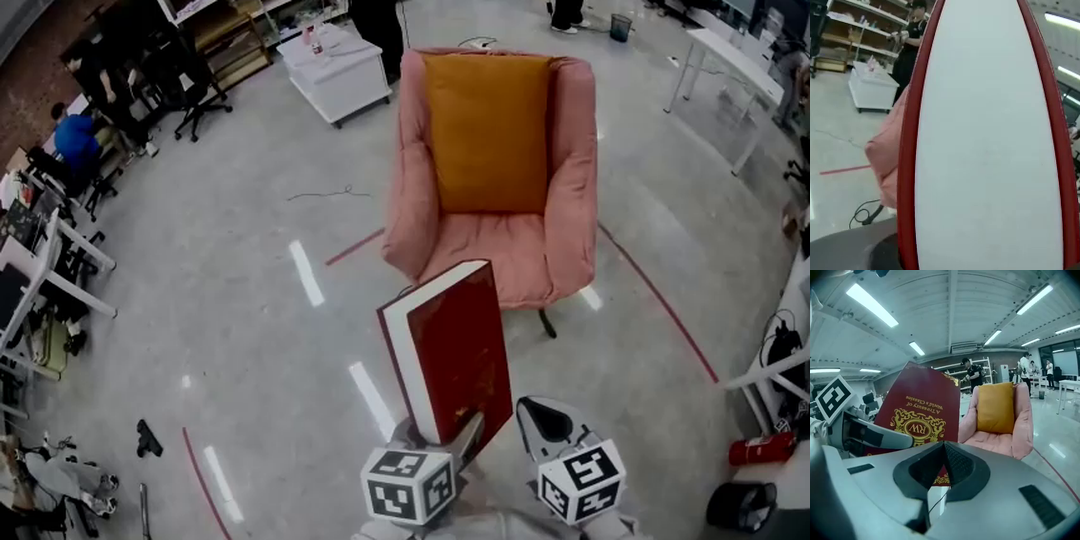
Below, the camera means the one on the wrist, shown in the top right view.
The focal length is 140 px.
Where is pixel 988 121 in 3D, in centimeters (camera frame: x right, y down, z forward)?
(2.0, -0.6, 6.6)

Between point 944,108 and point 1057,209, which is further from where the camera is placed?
point 944,108

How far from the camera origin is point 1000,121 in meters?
0.064

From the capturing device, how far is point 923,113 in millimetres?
77

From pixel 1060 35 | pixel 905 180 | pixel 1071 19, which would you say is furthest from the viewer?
pixel 1060 35

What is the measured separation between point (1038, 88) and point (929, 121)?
59 mm

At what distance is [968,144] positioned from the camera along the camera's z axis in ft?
0.216

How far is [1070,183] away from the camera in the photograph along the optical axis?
0.046 m

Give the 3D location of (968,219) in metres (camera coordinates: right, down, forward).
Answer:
(0.008, 0.036, 0.057)

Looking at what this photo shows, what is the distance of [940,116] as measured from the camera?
74mm

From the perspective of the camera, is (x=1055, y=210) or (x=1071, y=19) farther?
(x=1071, y=19)

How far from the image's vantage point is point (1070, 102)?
13.656 feet

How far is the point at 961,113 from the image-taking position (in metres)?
0.071

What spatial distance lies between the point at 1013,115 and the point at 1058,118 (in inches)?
0.92

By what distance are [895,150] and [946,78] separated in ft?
1.957

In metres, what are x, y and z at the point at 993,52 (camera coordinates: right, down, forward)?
(0.026, -0.049, 0.075)

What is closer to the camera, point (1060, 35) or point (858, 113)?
point (858, 113)

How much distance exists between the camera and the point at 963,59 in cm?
7.9

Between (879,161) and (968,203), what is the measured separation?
1.869 ft

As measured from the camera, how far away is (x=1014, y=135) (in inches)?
2.37

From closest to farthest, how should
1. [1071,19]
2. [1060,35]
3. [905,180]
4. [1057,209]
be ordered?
[1057,209] < [905,180] < [1071,19] < [1060,35]

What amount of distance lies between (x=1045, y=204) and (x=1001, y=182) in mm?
22
